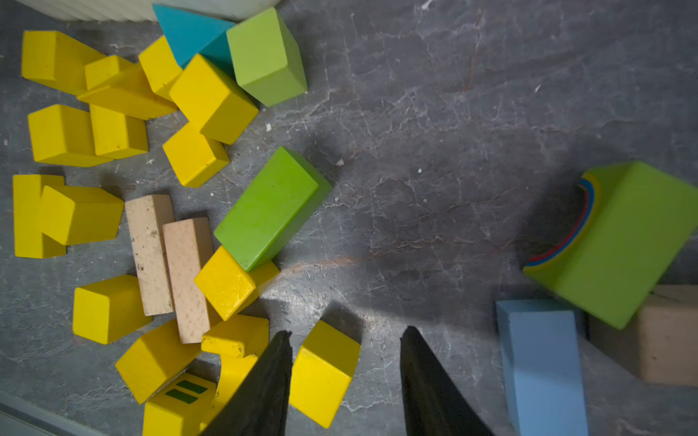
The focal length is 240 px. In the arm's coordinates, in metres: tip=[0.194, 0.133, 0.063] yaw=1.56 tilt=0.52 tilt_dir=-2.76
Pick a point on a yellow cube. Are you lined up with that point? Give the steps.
Yellow cube: at (325, 362)
Spot straight below the gripper: (364, 300)
Error right in the image ≈ -0.016 m
Error up in the image ≈ -0.022 m
Image right, in the arm's axes = (cos(yaw), sin(yaw)) = (cos(1.56), sin(1.56)) = (0.011, 1.000)
Image up, in the arm's axes = (-sin(yaw), cos(yaw)) = (-1.000, 0.011)
Move = error right × image right + error up × image up = -0.016 × (0.011, 1.000) + (-0.022) × (-1.000, 0.011) = (0.022, -0.016) m
Goal = tip + move = (0.194, 0.133) + (0.022, -0.016) = (0.216, 0.117) m
Distance to move = √(0.022² + (-0.016)²) = 0.027 m
Lined up (within 0.02 m)? 0.027 ≥ 0.02, so no
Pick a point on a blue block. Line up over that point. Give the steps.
Blue block: at (544, 386)
Spot straight below the gripper: (364, 300)
Error right in the image ≈ 0.089 m
Error up in the image ≈ -0.028 m
Image right, in the arm's axes = (cos(yaw), sin(yaw)) = (cos(1.56), sin(1.56)) = (0.011, 1.000)
Image up, in the arm's axes = (-sin(yaw), cos(yaw)) = (-1.000, 0.011)
Move = error right × image right + error up × image up = 0.089 × (0.011, 1.000) + (-0.028) × (-1.000, 0.011) = (0.029, 0.089) m
Goal = tip + move = (0.194, 0.133) + (0.029, 0.089) = (0.223, 0.222) m
Distance to move = √(0.029² + 0.089²) = 0.094 m
Lined up to begin with (within 0.02 m)? 0.094 ≥ 0.02, so no
